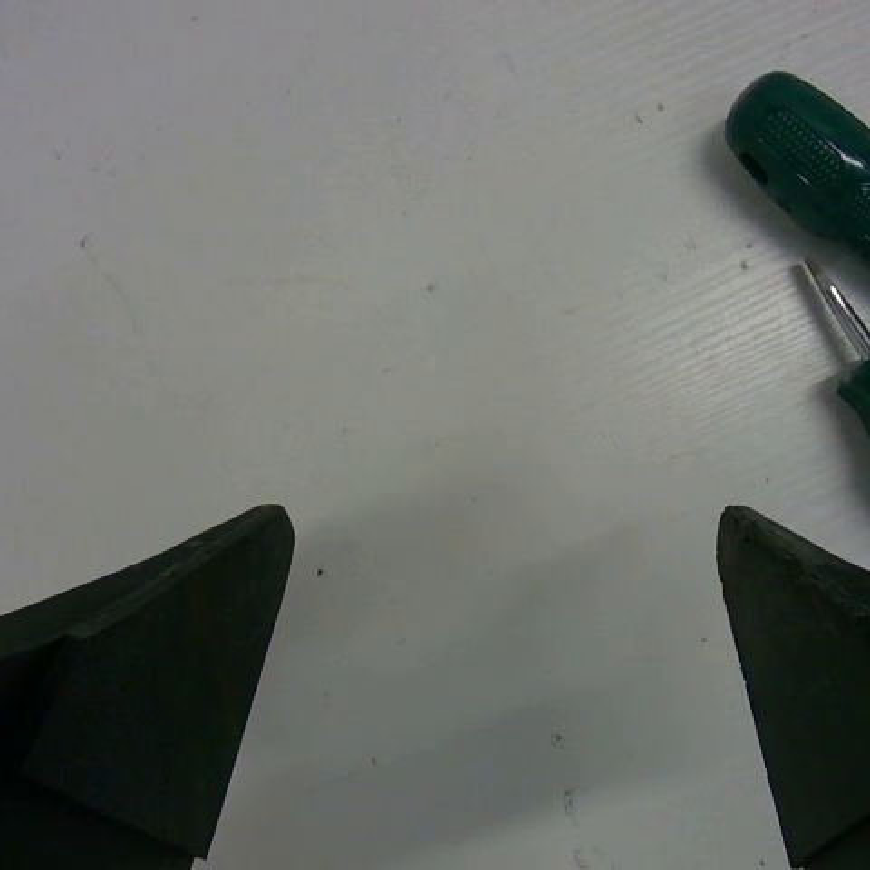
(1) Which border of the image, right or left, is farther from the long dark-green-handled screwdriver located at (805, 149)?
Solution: left
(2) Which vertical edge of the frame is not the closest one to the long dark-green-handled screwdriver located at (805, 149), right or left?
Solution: left
